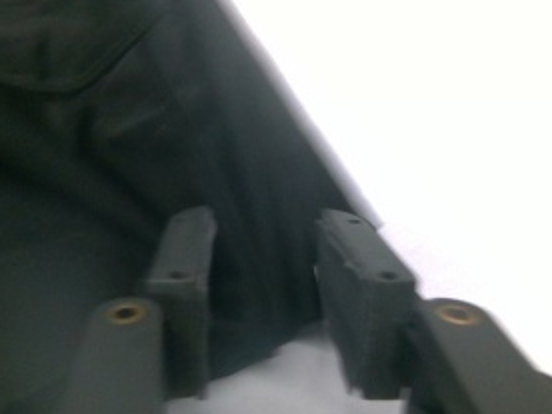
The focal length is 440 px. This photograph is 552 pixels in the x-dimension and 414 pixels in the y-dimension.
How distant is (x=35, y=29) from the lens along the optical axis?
0.625ft

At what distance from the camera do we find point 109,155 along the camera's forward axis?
16.6 centimetres

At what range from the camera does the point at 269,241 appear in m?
0.12

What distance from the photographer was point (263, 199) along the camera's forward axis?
0.417ft

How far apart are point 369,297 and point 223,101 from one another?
0.351 feet

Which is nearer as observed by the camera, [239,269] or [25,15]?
[239,269]

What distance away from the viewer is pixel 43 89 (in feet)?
0.58

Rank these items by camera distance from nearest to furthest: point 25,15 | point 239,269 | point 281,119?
point 239,269, point 281,119, point 25,15

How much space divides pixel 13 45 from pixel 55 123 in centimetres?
5.0

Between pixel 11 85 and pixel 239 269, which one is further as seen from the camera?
pixel 11 85

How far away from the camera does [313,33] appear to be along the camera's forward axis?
0.17 meters

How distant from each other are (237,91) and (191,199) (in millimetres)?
47

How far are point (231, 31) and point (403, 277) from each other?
0.13 meters

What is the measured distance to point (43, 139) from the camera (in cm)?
17.1

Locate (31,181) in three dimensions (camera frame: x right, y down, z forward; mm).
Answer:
(-100, -11, 167)

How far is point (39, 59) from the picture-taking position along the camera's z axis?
184 millimetres

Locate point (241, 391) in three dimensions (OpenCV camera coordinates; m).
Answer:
(-0.010, 0.053, 0.123)

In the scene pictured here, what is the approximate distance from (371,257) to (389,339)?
0.048 ft

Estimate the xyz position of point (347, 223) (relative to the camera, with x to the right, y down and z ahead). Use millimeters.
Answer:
(15, 4, 97)

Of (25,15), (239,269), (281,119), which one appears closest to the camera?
(239,269)

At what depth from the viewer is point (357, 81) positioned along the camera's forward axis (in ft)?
0.54
